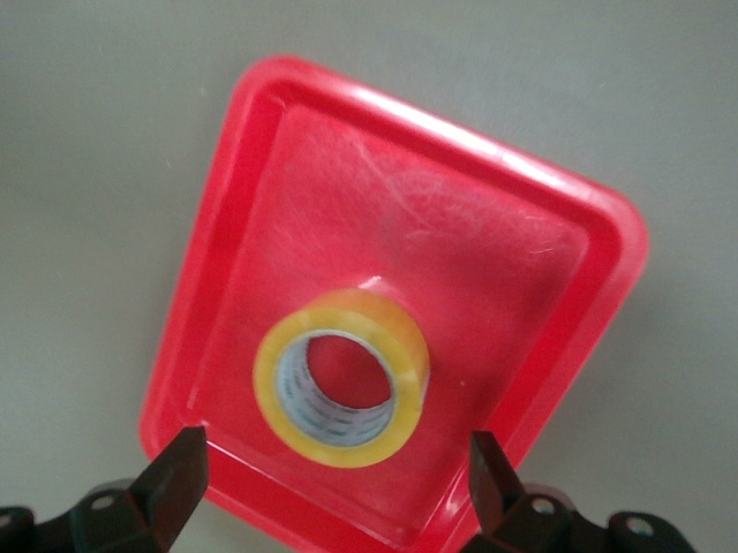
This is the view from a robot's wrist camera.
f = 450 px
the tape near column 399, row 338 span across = 0.118 m.
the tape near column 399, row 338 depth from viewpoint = 0.269 m.
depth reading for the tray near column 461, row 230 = 0.291 m.
